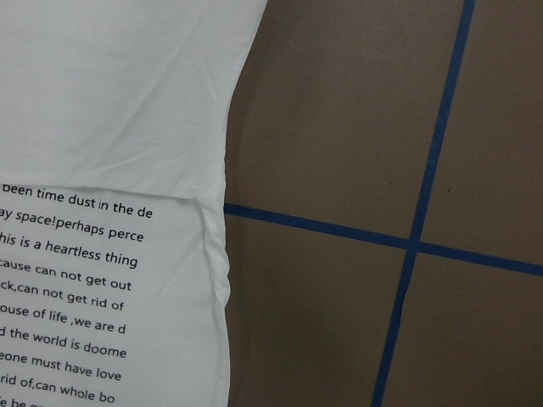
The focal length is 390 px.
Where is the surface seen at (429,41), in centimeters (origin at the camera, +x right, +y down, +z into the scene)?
(14.2, -14.5, 35.3)

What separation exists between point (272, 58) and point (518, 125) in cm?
23.3

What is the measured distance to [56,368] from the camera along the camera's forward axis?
36.4cm

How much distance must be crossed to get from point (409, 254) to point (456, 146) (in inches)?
4.26

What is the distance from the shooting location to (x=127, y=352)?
0.36 m

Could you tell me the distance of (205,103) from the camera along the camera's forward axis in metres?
0.35

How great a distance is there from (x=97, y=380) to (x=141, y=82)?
27.8 centimetres

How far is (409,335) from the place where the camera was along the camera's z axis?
0.37 m

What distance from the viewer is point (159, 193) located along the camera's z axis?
0.36 m

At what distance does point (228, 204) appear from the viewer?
1.181 ft

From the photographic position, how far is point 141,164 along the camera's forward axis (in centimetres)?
35.5

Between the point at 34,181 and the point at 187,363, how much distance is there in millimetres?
217

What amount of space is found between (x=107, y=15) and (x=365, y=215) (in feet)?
0.96

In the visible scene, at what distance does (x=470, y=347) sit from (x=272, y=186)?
24.1 centimetres

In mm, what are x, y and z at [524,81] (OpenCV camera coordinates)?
(230, -110, 356)

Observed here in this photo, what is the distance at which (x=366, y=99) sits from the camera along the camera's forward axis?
356 mm

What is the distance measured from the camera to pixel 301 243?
1.189 ft

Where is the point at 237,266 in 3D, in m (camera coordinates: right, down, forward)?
(-0.032, 0.060, 0.363)
